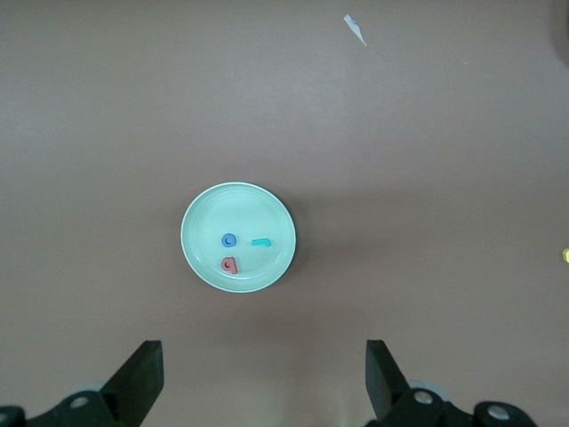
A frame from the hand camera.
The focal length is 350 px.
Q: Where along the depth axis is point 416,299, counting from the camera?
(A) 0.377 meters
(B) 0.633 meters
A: B
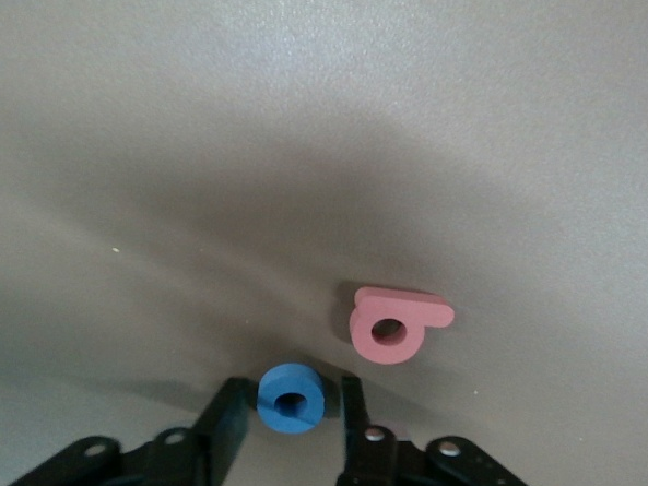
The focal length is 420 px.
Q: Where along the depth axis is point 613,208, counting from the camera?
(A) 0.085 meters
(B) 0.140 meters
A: B
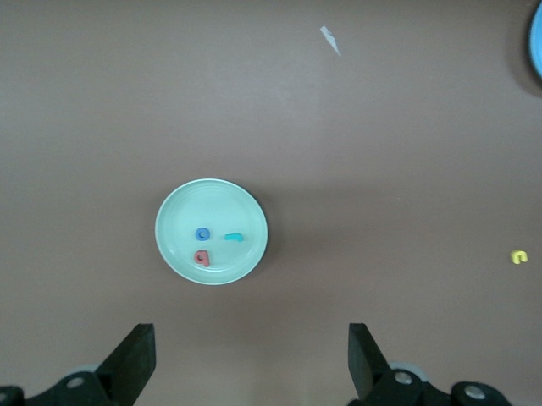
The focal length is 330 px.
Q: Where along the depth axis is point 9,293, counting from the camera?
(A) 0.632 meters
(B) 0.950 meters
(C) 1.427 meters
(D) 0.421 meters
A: A
